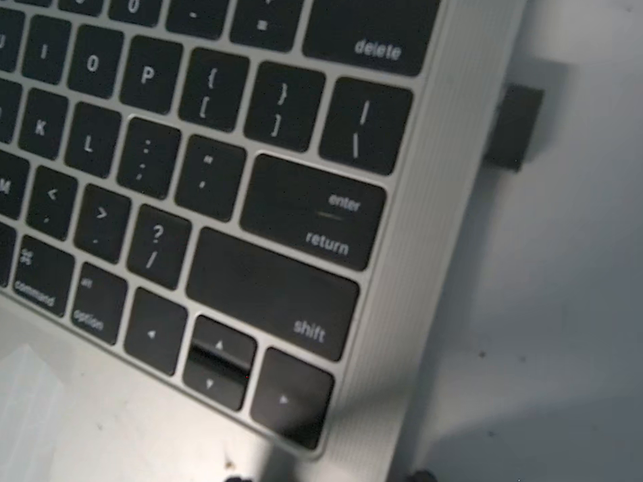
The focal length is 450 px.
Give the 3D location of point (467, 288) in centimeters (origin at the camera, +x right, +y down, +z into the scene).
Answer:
(3.0, 0.9, 9.3)

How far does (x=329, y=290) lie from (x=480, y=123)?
0.04m

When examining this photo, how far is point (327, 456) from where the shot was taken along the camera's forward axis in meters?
0.10

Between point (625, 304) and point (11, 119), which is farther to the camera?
point (11, 119)

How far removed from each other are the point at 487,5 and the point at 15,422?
0.16 metres

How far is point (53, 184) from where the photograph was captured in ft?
0.40

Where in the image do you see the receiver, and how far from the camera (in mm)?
(519, 126), 89 mm

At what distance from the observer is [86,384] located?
0.12 meters

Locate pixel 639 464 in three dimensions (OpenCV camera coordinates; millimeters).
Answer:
(57, 37, 82)

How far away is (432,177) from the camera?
8.9 centimetres

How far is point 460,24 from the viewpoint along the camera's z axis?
0.287 feet

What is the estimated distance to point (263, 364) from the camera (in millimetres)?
100

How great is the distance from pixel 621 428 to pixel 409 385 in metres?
0.04

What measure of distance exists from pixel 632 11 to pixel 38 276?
14.9 centimetres

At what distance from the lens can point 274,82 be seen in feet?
0.33

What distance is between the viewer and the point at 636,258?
8.3cm

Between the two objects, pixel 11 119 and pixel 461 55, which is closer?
pixel 461 55
